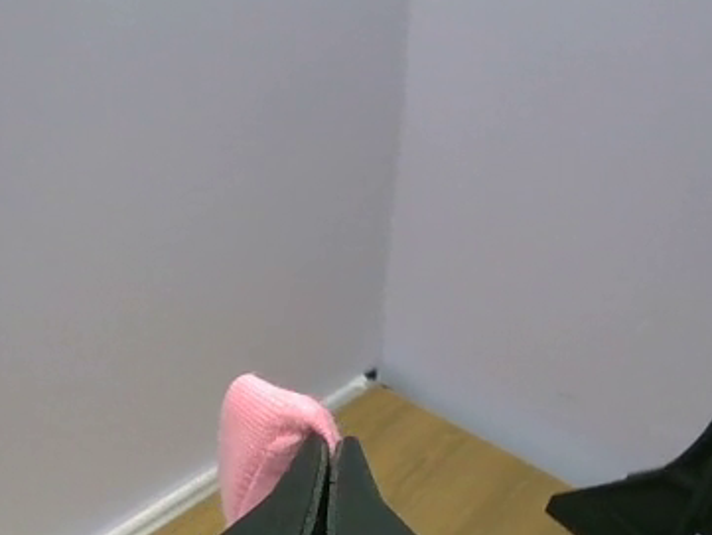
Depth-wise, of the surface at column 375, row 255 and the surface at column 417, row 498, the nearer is the surface at column 417, row 498.
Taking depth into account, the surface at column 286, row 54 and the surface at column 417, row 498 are 457 millimeters apart.
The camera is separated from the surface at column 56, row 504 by 676 millimeters.
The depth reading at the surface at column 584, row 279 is 801 millimeters.
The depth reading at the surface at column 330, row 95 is 782 millimeters.
